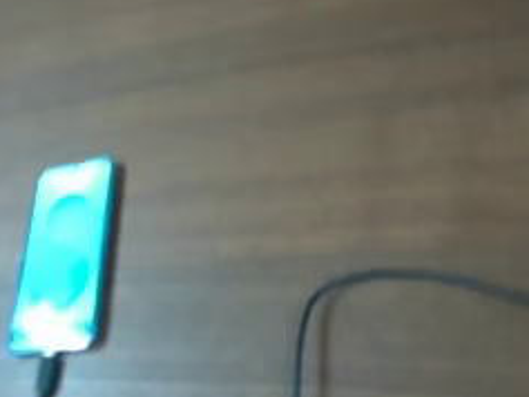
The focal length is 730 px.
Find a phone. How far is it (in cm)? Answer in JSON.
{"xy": [56, 322], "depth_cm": 49.0}
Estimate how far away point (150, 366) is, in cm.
45.6
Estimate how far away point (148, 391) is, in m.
0.447
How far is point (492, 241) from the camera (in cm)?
41.9
